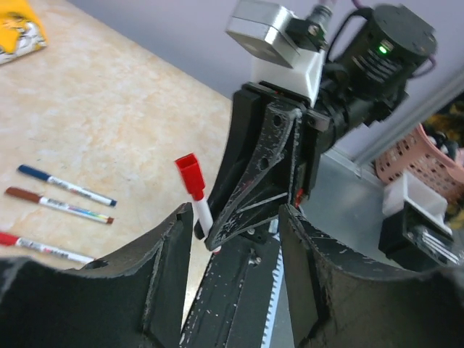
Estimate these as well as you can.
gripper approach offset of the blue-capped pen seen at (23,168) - 7.1 inches
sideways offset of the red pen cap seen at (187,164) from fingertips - 1.2 inches to the left
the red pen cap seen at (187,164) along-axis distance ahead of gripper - 1.4 inches
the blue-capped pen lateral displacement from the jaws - 12.1 inches to the left
